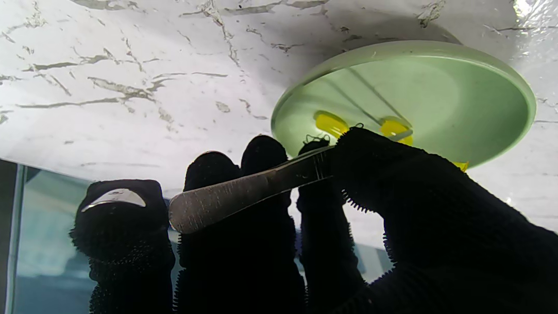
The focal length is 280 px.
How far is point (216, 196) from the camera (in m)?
0.096
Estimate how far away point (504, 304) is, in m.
0.047
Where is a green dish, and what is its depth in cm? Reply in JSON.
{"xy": [454, 98], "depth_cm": 11.6}
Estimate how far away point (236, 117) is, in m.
0.164
